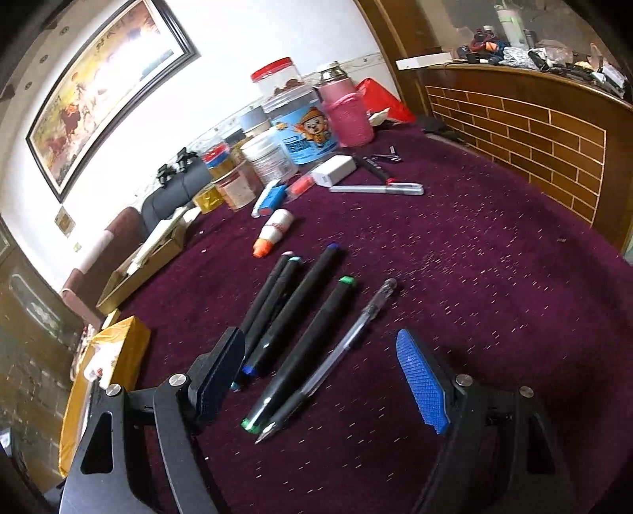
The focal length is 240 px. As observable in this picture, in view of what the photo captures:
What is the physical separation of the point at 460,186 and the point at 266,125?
46.1 centimetres

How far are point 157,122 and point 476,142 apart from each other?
197.7 cm

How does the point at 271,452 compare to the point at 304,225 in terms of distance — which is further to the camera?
the point at 304,225

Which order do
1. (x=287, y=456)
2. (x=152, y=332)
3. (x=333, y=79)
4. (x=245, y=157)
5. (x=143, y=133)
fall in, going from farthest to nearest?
(x=143, y=133) → (x=245, y=157) → (x=333, y=79) → (x=152, y=332) → (x=287, y=456)

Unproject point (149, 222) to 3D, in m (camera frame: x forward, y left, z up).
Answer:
(1.464, 1.239, 0.330)

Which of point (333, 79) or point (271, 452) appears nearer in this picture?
point (271, 452)

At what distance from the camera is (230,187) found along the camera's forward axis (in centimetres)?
43.4

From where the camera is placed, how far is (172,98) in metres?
1.174

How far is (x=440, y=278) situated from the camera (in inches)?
7.08

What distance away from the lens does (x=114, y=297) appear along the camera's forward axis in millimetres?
431

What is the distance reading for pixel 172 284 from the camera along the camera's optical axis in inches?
15.45

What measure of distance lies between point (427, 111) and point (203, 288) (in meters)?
1.462

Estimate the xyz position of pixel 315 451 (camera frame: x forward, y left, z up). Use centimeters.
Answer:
(12.7, 0.1, -12.1)

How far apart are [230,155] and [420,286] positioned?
0.413m

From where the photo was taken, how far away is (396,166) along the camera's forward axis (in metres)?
0.329

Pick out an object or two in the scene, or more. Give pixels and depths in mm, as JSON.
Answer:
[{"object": "pen", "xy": [340, 348], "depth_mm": 169}]

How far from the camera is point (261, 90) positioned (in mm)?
355

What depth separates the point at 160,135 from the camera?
131.8cm
